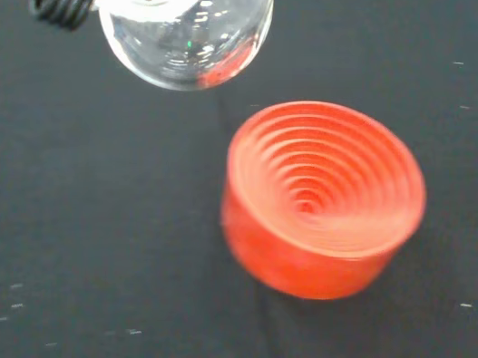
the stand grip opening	9.6 cm
